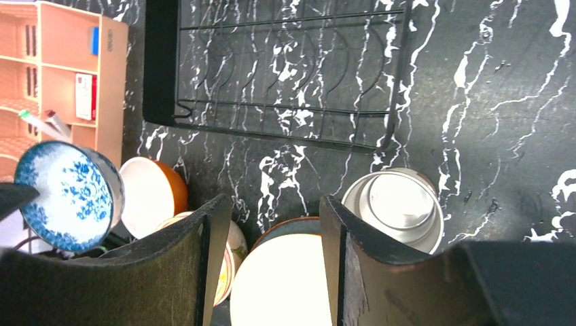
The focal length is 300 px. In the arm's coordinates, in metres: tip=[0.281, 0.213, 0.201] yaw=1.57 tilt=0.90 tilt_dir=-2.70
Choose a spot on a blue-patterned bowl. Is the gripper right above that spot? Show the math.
Blue-patterned bowl: at (73, 214)
Where the gripper would land: (363, 168)
Error right in the picture: about -0.294 m
Error up in the picture: about -0.051 m
Picture right, in the arm's axes = (cos(yaw), sin(yaw)) = (cos(1.57), sin(1.57)) = (0.001, 1.000)
Picture up, in the arm's axes = (-sin(yaw), cos(yaw)) = (-1.000, 0.001)
Move = error right * picture right + error up * picture up = -0.294 * (0.001, 1.000) + (-0.051) * (-1.000, 0.001) = (0.051, -0.294) m
New position = tip + move = (0.281, 0.213) + (0.051, -0.294) = (0.332, -0.081) m
Length of the move = sqrt(0.051^2 + (-0.294)^2) = 0.298 m
Lined up (within 0.02 m)? 0.298 >= 0.02, so no
